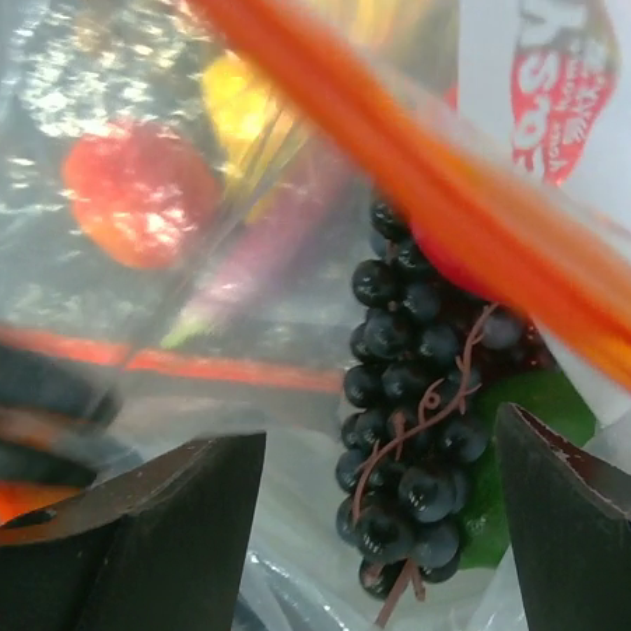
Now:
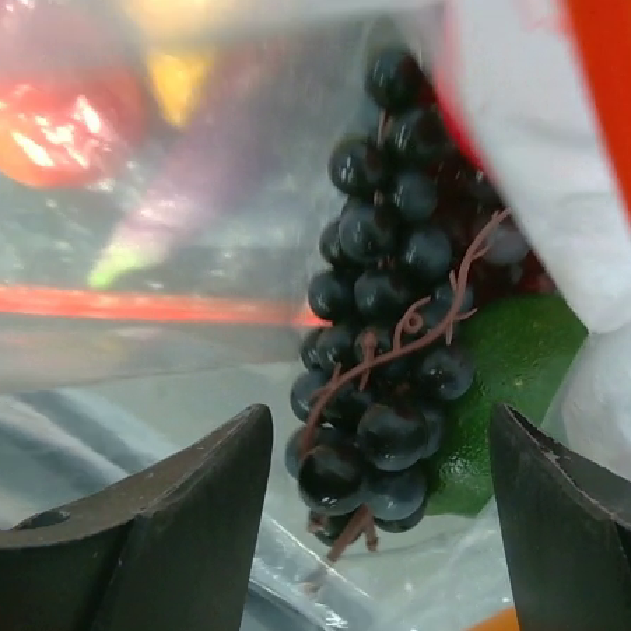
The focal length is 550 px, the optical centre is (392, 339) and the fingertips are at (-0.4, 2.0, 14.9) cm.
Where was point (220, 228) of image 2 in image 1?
[273, 306]
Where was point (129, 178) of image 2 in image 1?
[203, 264]
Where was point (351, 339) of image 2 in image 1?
[383, 421]
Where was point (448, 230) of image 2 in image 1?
[452, 325]
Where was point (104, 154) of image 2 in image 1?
[186, 244]
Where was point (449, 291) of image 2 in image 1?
[458, 373]
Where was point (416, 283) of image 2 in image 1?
[431, 370]
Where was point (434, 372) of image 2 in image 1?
[454, 441]
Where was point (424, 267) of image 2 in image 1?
[436, 357]
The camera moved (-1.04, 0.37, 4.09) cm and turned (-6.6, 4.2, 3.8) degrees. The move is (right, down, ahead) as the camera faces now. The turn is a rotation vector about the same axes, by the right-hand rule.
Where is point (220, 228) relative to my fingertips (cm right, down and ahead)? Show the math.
Match in image 1: (273, 306)
Lens distortion: small
With the camera's turn undone = (273, 306) rotated by (6.6, -4.2, -3.8) degrees = (224, 250)
Parallax in y = 250 - 228 = 22 px
Pixels from centre = 250 - 339 = -89 px
Depth = (focal length * move down - pixels from centre * move ahead) / parallax = (550 * 0.37 - (-89) * 4.09) / 22 = (203.5 - (-364.01)) / 22 = 567.51 / 22 = 25.8 cm
Right of the camera = (x - centre x) * depth / focal length = (220 - 392) * 25.8 / 550 = -8.1 cm
Down from the camera = (y - centre y) * depth / focal length = (228 - 339) * 25.8 / 550 = -5.2 cm
Offset = (right, down, depth) - fingertips = (-8.1, -5.2, 25.8) - (-0.4, 2.0, 14.9) = (-7.7, -7.2, 10.9) cm
If I closed now, would that point be between the fingertips? no
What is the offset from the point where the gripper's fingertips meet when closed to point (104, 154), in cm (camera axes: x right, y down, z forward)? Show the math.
Match in image 1: (186, 244)
Lens distortion: small
With the camera's turn undone = (186, 244) rotated by (6.6, -4.2, -3.8) degrees = (124, 189)
Parallax in y = 189 - 154 = 35 px
Pixels from centre = 189 - 339 = -150 px
Depth = (focal length * move down - pixels from centre * move ahead) / parallax = (550 * 0.37 - (-150) * 4.09) / 35 = (203.5 - (-613.5)) / 35 = 817 / 35 = 23.3 cm
Right of the camera = (x - centre x) * depth / focal length = (104 - 392) * 23.3 / 550 = -12.2 cm
Down from the camera = (y - centre y) * depth / focal length = (154 - 339) * 23.3 / 550 = -7.8 cm
Offset = (right, down, depth) - fingertips = (-12.2, -7.8, 23.3) - (-0.4, 2.0, 14.9) = (-11.8, -9.8, 8.4) cm
If I closed now, would that point be between the fingertips? no
